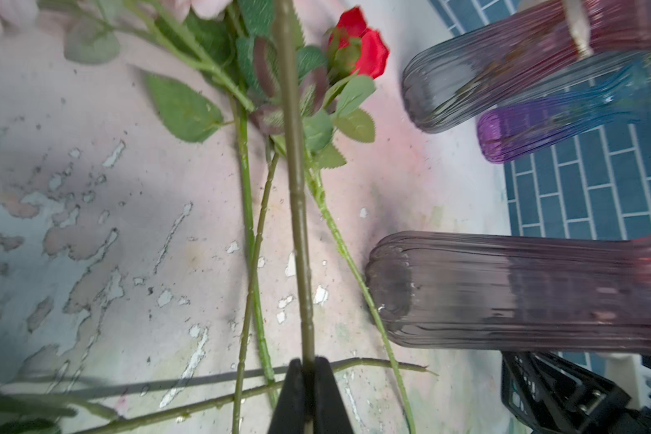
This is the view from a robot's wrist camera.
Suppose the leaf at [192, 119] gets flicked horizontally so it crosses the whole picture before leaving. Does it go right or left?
Right
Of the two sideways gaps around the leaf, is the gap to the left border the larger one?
No
